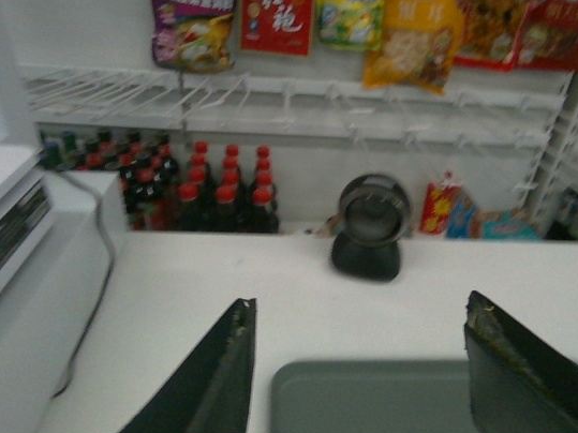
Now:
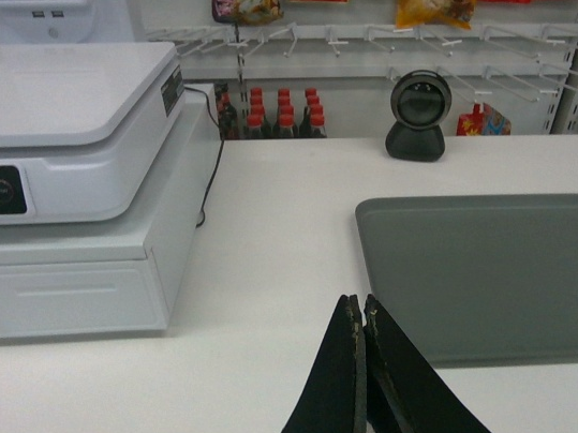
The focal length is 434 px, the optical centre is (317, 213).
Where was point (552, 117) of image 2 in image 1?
[528, 188]
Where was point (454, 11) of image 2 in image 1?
[426, 75]
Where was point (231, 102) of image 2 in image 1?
[172, 154]
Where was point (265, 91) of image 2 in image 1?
[212, 144]
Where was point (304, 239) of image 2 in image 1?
hidden
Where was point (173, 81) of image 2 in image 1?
[19, 212]
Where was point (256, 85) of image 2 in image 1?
[202, 137]
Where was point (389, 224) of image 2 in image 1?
[314, 402]
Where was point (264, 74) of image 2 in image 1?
[211, 127]
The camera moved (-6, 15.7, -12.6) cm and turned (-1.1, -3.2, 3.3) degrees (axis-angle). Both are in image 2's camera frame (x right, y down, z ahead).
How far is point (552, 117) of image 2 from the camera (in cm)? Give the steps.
In image 1: (528, 188)
Lens distortion: small
With the camera's turn undone = (528, 188) rotated by (1.1, 3.2, -3.3) degrees = (557, 166)
Disparity in y = 166 - 117 = 49 px
Pixels from centre = 166 - 213 = -47 px
Depth = (focal length · move down - pixels from centre · move ahead) / disparity = (434 · 15.7 - (-47) · (-12.6)) / 49 = (6813.8 - 592.2) / 49 = 6221.6 / 49 = 127.0 cm
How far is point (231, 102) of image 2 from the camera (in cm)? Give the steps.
In image 1: (172, 154)
Lens distortion: small
With the camera's turn undone = (172, 154) rotated by (1.1, 3.2, -3.3) degrees = (195, 154)
Disparity in y = 154 - 102 = 52 px
Pixels from centre = 154 - 213 = -59 px
Depth = (focal length · move down - pixels from centre · move ahead) / disparity = (434 · 15.7 - (-59) · (-12.6)) / 52 = (6813.8 - 743.4) / 52 = 6070.4 / 52 = 116.7 cm
